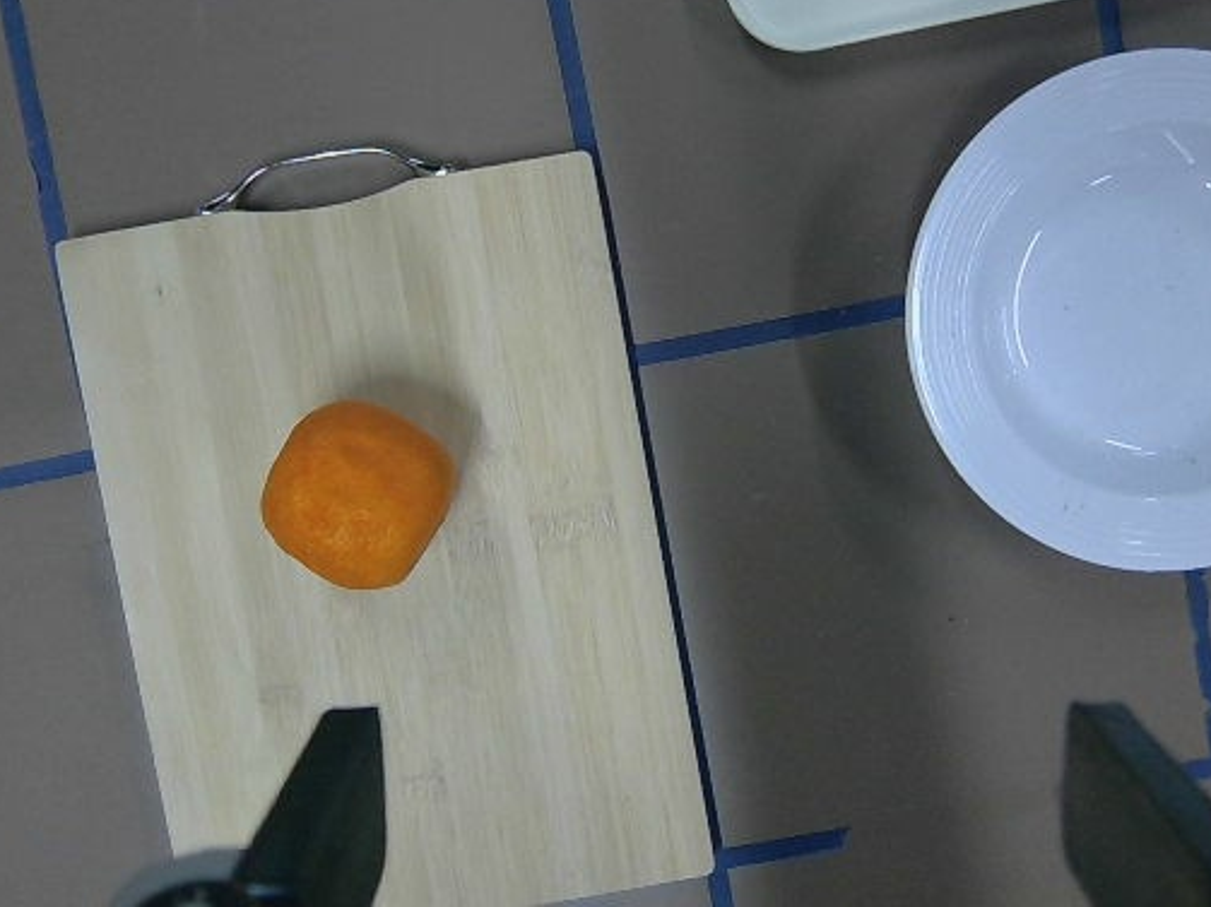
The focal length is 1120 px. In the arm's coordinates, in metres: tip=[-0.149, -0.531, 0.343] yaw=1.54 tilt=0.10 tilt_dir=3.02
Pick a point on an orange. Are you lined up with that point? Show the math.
Orange: pixel (359, 496)
Spot straight below the gripper: (655, 453)
Offset right in the image ≈ -0.116 m
Offset up in the image ≈ -0.006 m
Image right, in the arm's axes = (cos(yaw), sin(yaw)) = (cos(1.54), sin(1.54)) = (0.031, 1.000)
Image up, in the arm's axes = (-sin(yaw), cos(yaw)) = (-1.000, 0.031)
Move = offset right · image right + offset up · image up = -0.116 · (0.031, 1.000) + (-0.006) · (-1.000, 0.031) = (0.002, -0.116) m
Goal = tip + move = (-0.149, -0.531) + (0.002, -0.116) = (-0.147, -0.647) m
Length of the move = √(0.002² + (-0.116)²) = 0.116 m
Lined up (within 0.02 m)? 0.116 ≥ 0.02, so no
